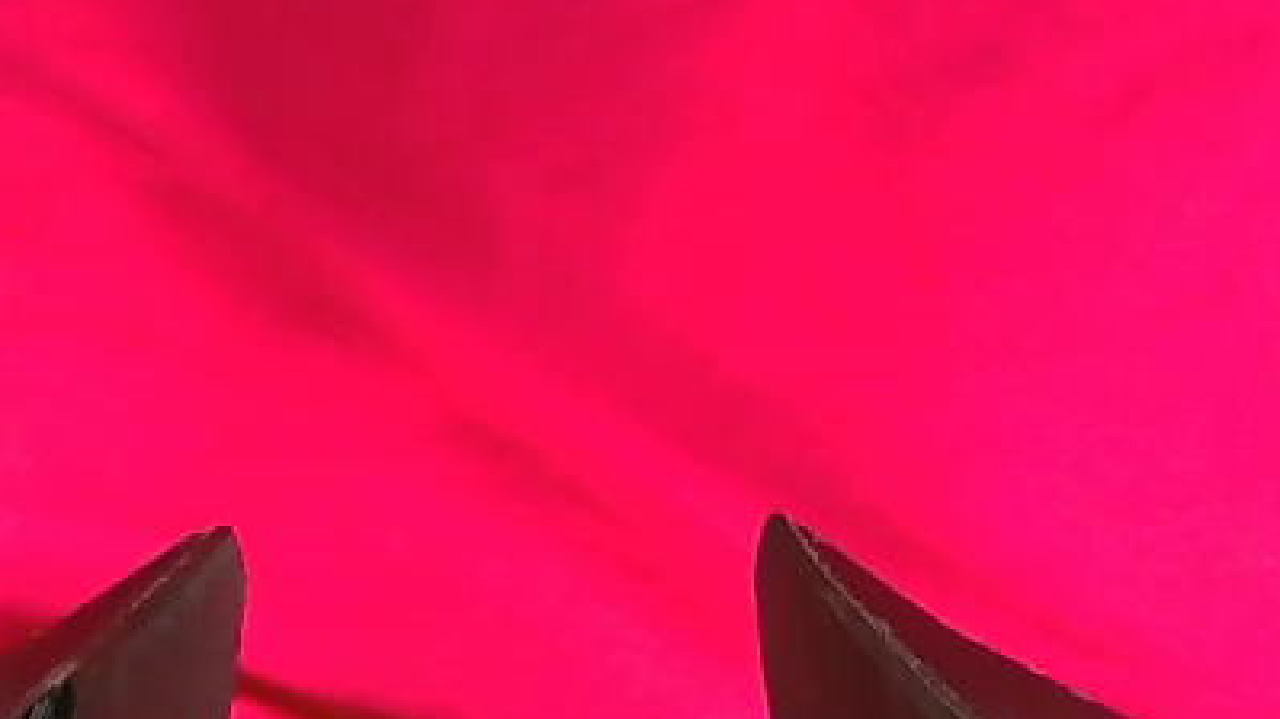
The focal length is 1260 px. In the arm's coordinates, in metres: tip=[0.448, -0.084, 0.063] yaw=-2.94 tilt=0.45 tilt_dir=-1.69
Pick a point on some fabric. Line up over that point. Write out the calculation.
Fabric: pixel (540, 107)
Spot straight below the gripper: (447, 392)
Offset right in the picture ≈ 0.014 m
Offset up in the picture ≈ 0.043 m
Picture right, in the arm's axes = (cos(yaw), sin(yaw)) = (cos(-2.94), sin(-2.94)) = (-0.980, -0.200)
Picture up, in the arm's axes = (-sin(yaw), cos(yaw)) = (0.200, -0.980)
Move = offset right · picture right + offset up · picture up = 0.014 · (-0.980, -0.200) + 0.043 · (0.200, -0.980) = (-0.005, -0.045) m
Goal = tip + move = (0.448, -0.084) + (-0.005, -0.045) = (0.443, -0.129) m
Distance to move = √((-0.005)² + (-0.045)²) = 0.045 m
Lined up before the move (within 0.02 m)? 0.045 ≥ 0.02, so no
